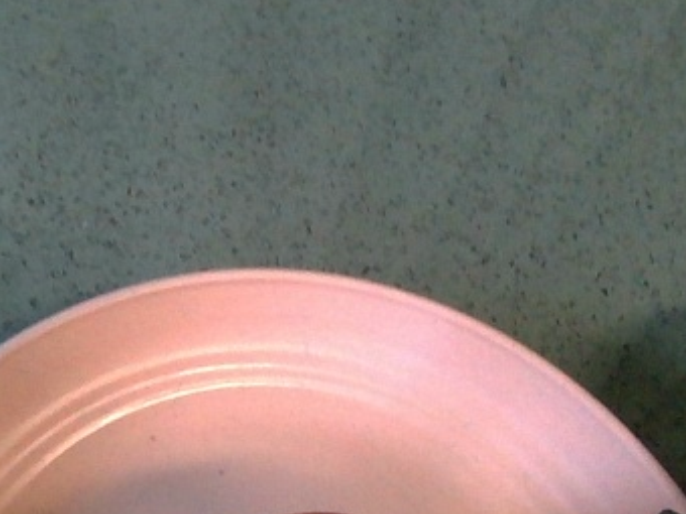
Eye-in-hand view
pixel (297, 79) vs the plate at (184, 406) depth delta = 9.9 centimetres
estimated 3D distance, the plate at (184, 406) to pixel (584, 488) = 9.8 centimetres
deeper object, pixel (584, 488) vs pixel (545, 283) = pixel (545, 283)
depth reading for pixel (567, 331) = 24.8 centimetres
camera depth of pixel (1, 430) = 17.4 centimetres
